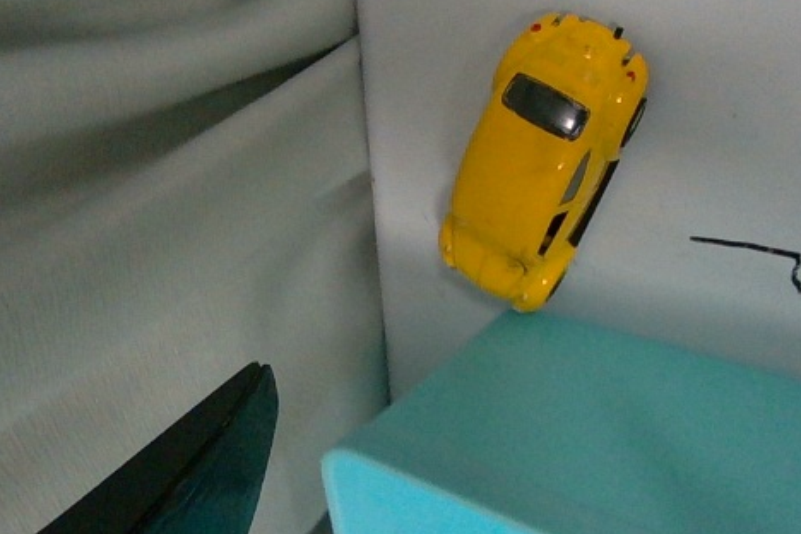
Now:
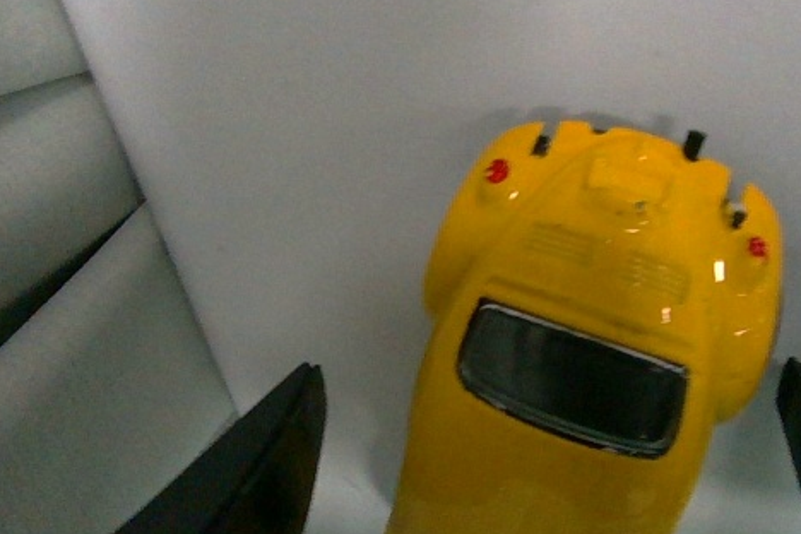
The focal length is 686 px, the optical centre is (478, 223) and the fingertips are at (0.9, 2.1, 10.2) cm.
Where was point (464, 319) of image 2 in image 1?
[509, 81]
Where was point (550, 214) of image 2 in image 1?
[552, 46]
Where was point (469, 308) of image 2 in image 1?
[512, 77]
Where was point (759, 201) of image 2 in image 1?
[638, 59]
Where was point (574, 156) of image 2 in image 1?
[568, 27]
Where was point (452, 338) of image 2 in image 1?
[503, 88]
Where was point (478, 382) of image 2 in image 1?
[509, 103]
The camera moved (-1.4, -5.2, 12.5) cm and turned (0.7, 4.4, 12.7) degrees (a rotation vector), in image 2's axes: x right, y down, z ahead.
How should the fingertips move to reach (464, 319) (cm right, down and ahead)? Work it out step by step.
Match in image 1: (509, 81)
Lens distortion: small
Corrected for the turn = (509, 81) rotated by (-0.7, -4.4, -12.7) degrees = (426, 92)
Parallax in y = 92 − 319 = -227 px
Pixels from centre = 92 − 223 = -131 px
Depth = (focal length × move down − pixels from centre × move ahead) / parallax = (686 × (-5.2) − (-131) × 12.5) / (-227) = (-3567.2 − (-1637.5)) / (-227) = -1929.7 / (-227) = 8.5 cm
Right of the camera = (x − centre x) × depth / focal length = (464 − 478) × 8.5 / 686 = -0.2 cm
Down from the camera = (y − centre y) × depth / focal length = (319 − 223) × 8.5 / 686 = 1.2 cm
Offset = (right, down, depth) − fingertips = (-0.2, 1.2, 8.5) − (0.9, 2.1, 10.2) = (-1.1, -0.9, -1.7) cm
Between the fingers? maybe
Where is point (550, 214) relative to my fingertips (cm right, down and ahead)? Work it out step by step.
Match in image 1: (552, 46)
Lens distortion: small
Corrected for the turn = (552, 46) rotated by (-0.7, -4.4, -12.7) degrees = (460, 49)
Parallax in y = 49 − 214 = -165 px
Pixels from centre = 49 − 223 = -174 px
Depth = (focal length × move down − pixels from centre × move ahead) / parallax = (686 × (-5.2) − (-174) × 12.5) / (-165) = (-3567.2 − (-2175)) / (-165) = -1392.2 / (-165) = 8.4 cm
Right of the camera = (x − centre x) × depth / focal length = (550 − 478) × 8.4 / 686 = 0.9 cm
Down from the camera = (y − centre y) × depth / focal length = (214 − 223) × 8.4 / 686 = -0.1 cm
Offset = (right, down, depth) − fingertips = (0.9, -0.1, 8.4) − (0.9, 2.1, 10.2) = (0.0, -2.2, -1.8) cm
Between the fingers? no
